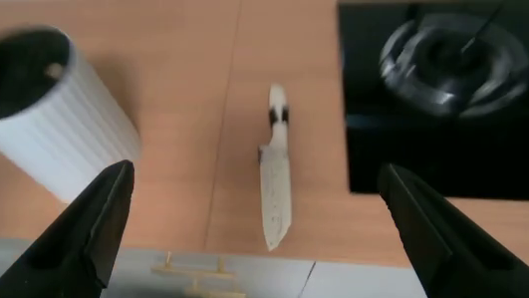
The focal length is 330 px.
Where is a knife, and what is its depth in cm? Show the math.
Location: (274, 184)
Opposite edges: (260, 167), (289, 166)
Span in pixels = sqrt((289 - 260)**2 + (167 - 166)**2) = 29 px
True span ~ 4.1 cm
Distance from the camera = focal length * true span / span in pixels = 330 * 4.1 / 29 = 46.7 cm
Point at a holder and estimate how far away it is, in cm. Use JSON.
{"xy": [37, 109], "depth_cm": 32.7}
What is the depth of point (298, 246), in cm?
42.9
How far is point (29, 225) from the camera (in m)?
0.480
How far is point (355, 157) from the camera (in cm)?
47.0
